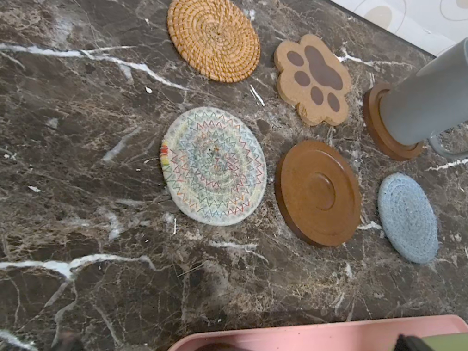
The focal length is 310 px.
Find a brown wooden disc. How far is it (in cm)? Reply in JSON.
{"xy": [316, 183], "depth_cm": 33.6}
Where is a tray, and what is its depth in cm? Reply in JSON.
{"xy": [338, 348], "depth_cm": 29.3}
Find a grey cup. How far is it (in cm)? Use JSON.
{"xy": [458, 89], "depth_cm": 33.9}
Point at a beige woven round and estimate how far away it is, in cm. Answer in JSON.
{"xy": [214, 38], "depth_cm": 33.1}
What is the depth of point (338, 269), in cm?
32.4
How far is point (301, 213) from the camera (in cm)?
31.1
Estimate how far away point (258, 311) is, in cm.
27.1
